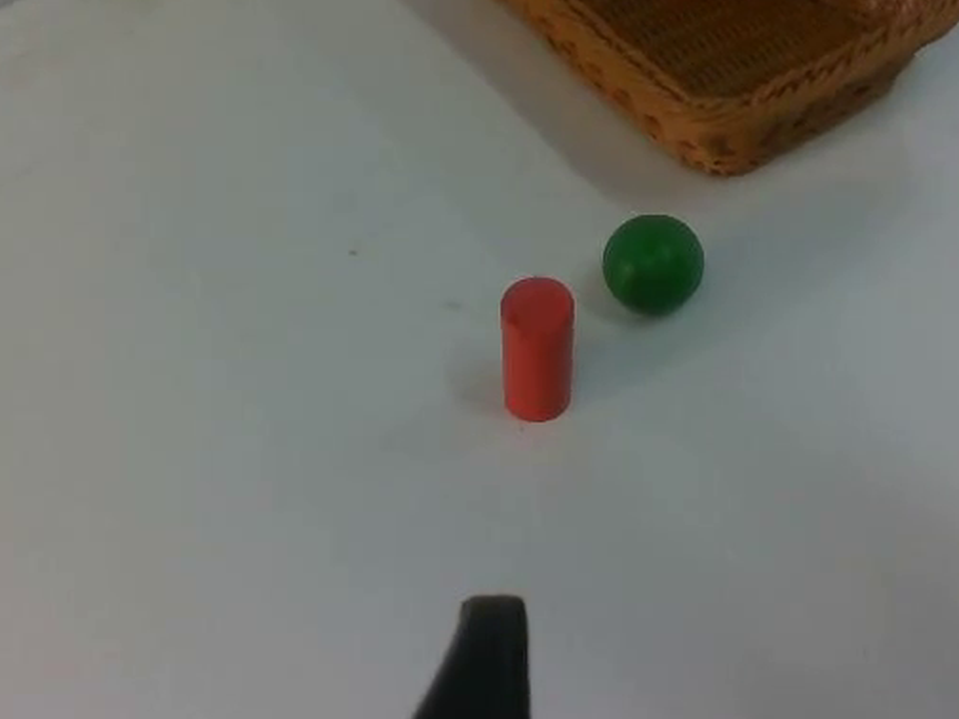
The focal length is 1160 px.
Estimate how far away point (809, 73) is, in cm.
53.2
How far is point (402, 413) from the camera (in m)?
0.502
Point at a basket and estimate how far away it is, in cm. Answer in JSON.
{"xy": [733, 73], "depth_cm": 62.1}
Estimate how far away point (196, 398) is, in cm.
51.2
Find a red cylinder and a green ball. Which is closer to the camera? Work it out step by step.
Red cylinder: pixel (539, 305), depth ≈ 45.8 cm
Green ball: pixel (653, 263), depth ≈ 50.7 cm
Depths: 45.8 < 50.7
Closer to the camera: red cylinder
